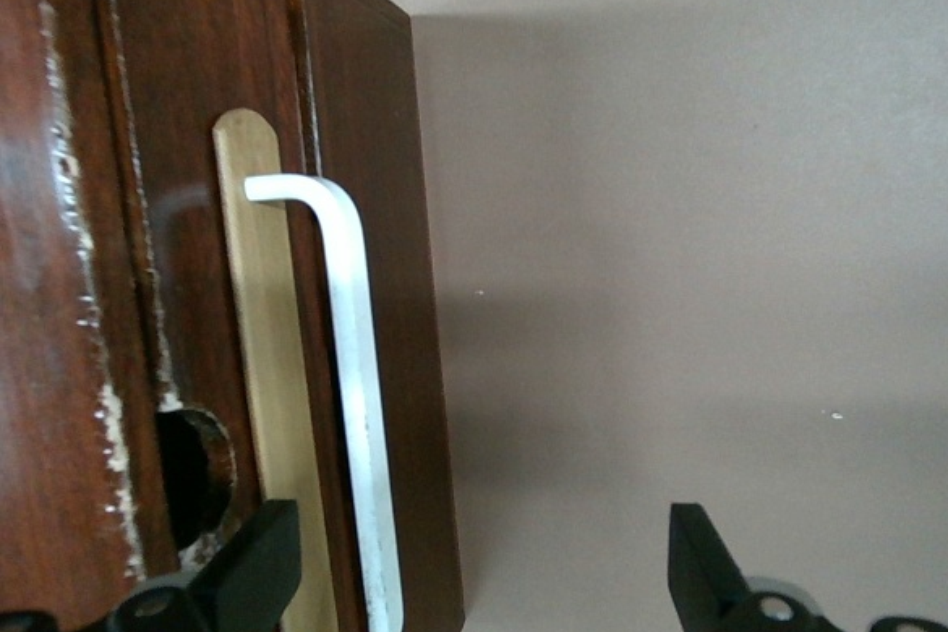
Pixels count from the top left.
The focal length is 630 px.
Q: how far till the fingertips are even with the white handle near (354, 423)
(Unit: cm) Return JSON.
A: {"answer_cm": 3.1}
